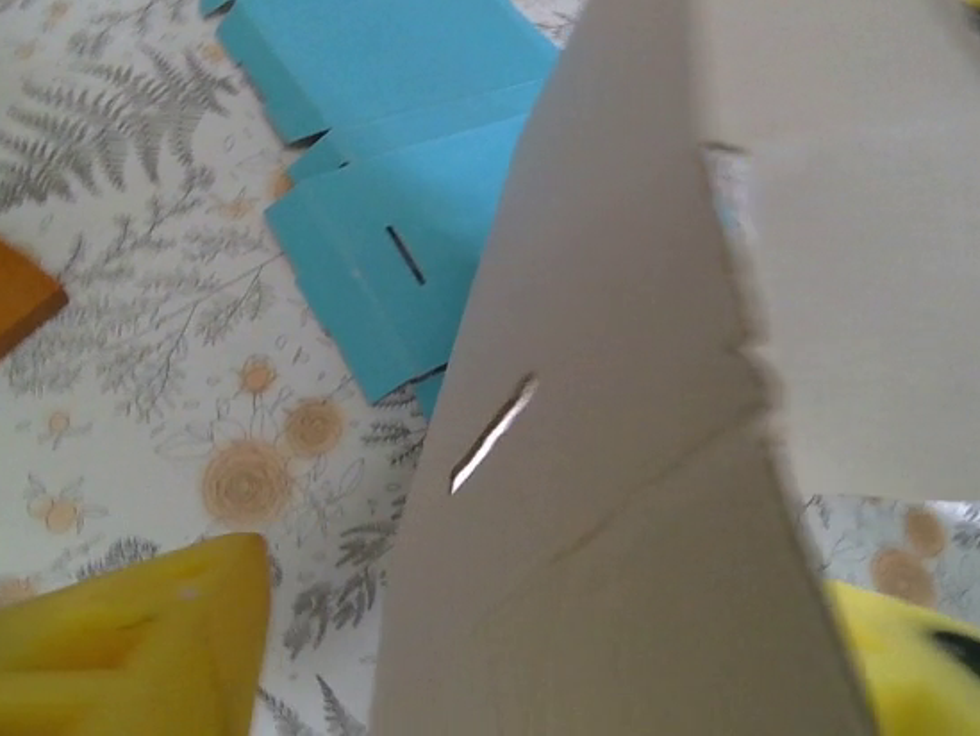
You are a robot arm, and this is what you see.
the floral cloth at x=40, y=66 lateral side relative to the gripper:
left
the floral cloth at x=40, y=66 forward separation from fingertips along the gripper's pointing direction:
355 mm
the blue cardboard sheet at x=381, y=236 offset from the fingertips along pointing direction:
291 mm
L/R of the blue cardboard sheet at x=381, y=236 w.r.t. gripper:
left
the floral cloth at x=40, y=66 vertical displacement from TCP boresight, wrist camera:
23 mm up
